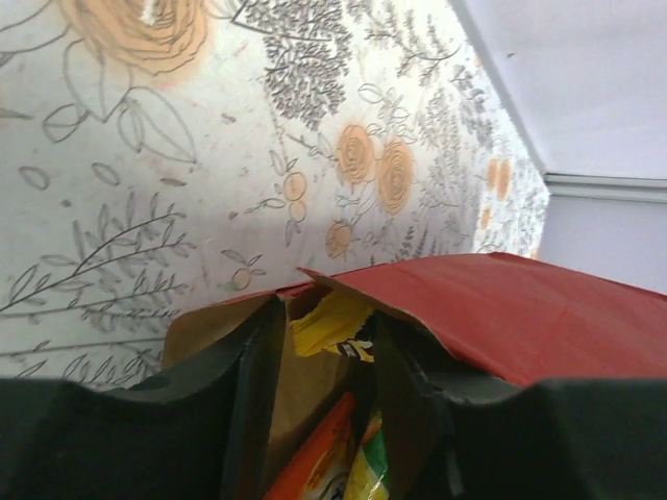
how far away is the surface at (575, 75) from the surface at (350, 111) 28.7 cm
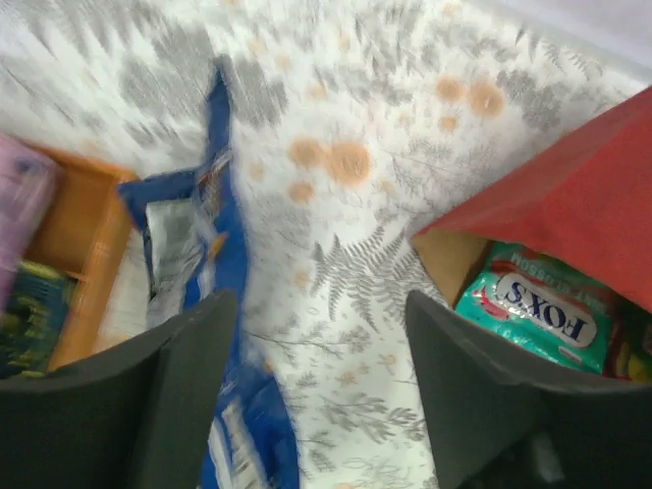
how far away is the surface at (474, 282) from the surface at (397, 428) 14.7 cm
